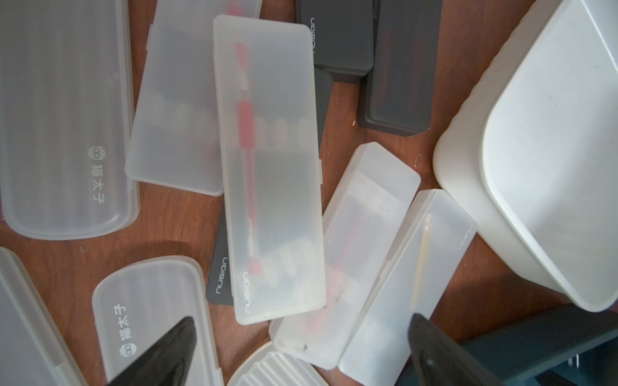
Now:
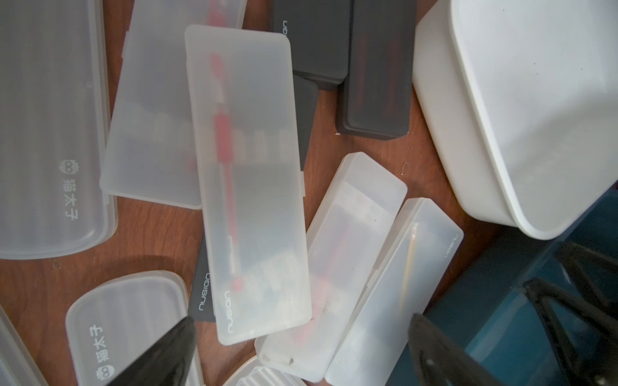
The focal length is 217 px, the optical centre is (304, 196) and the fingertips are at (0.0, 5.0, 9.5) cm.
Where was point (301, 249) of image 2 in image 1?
[317, 234]
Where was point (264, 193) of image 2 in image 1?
[281, 180]
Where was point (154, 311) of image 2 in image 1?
[173, 293]
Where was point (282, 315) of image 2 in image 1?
[297, 299]
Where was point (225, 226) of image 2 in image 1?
[245, 210]
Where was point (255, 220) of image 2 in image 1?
[272, 205]
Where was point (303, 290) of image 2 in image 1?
[318, 276]
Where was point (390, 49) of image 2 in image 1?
[413, 44]
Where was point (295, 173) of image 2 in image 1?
[314, 161]
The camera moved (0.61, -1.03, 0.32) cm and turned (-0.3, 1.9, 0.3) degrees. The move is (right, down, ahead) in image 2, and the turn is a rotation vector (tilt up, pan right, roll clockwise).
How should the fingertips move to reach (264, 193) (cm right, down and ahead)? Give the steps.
Same point in image 1: (281, 180)
Lens distortion: small
With the camera's turn undone = (281, 180) rotated by (0.3, -1.9, -0.3) degrees = (274, 179)
Parallax in y = 179 − 193 = -14 px
Pixels from centre = 179 − 196 = -17 px
Depth = (focal length × move down − pixels from centre × move ahead) / parallax = (217 × (-1.03) − (-17) × 0.32) / (-14) = (-223.51 − (-5.44)) / (-14) = -218.07 / (-14) = 15.6 cm
Right of the camera = (x − centre x) × depth / focal length = (264 − 304) × 15.6 / 217 = -2.9 cm
Down from the camera = (y − centre y) × depth / focal length = (193 − 196) × 15.6 / 217 = -0.2 cm
Offset = (right, down, depth) − fingertips = (-2.9, -0.2, 15.6) − (0.0, 5.0, 9.5) = (-2.9, -5.2, 6.1) cm
Would closing now pinch that exact spot? no
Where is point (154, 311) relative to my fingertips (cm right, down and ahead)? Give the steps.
Same point in image 1: (173, 293)
Lens distortion: small, but non-square pixels can throw off triangulation
Depth by eye ≈ 16.6 cm
Right of the camera ≈ -11.5 cm
Down from the camera ≈ 8.3 cm
Offset = (right, down, depth) − fingertips = (-11.5, 8.3, 16.6) − (0.0, 5.0, 9.5) = (-11.5, 3.3, 7.1) cm
Would closing now pinch that exact spot? no
